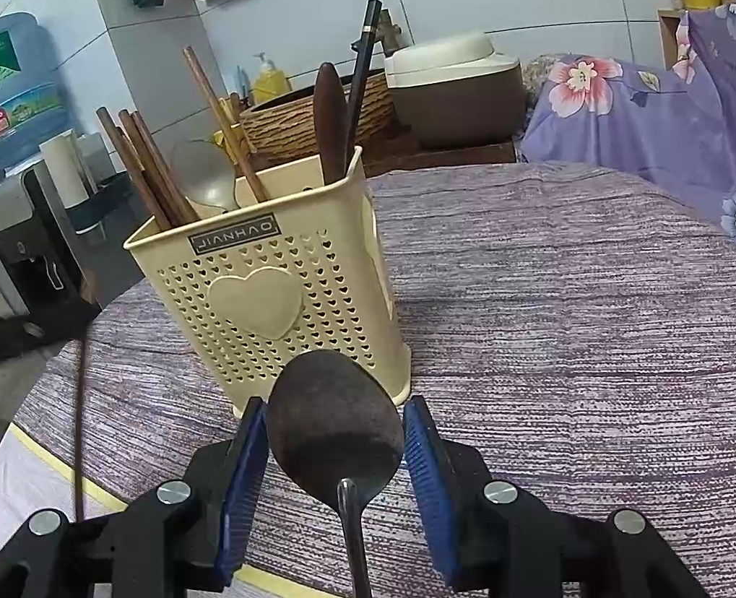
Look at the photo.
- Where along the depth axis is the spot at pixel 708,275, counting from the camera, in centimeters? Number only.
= 28.7
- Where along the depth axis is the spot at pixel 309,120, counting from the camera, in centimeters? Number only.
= 79.4
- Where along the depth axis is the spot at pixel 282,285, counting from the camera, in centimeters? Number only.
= 23.7
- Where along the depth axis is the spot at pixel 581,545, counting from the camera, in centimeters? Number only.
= 6.7
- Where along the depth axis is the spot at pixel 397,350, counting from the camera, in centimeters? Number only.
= 28.2
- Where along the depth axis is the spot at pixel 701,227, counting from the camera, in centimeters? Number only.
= 33.3
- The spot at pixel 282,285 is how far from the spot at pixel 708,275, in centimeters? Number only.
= 33.2
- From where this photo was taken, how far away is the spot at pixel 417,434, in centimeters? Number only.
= 11.2
